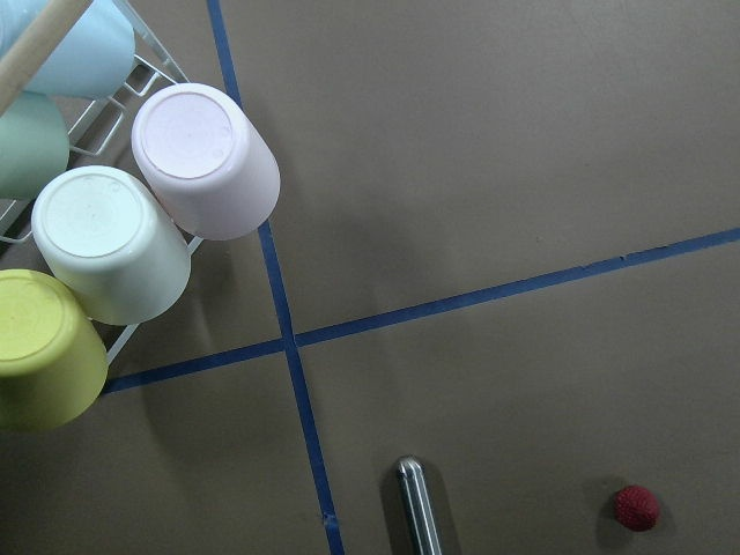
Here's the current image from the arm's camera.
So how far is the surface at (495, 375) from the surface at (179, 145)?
about 0.274 metres
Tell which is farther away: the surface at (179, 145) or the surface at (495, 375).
the surface at (495, 375)
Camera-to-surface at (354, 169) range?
about 0.418 metres
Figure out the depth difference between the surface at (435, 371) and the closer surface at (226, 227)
about 0.096 metres
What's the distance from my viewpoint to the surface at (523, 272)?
about 0.414 metres
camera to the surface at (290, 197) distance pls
about 0.416 metres
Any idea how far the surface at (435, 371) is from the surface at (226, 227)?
about 0.191 metres
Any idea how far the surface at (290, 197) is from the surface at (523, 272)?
about 0.188 metres
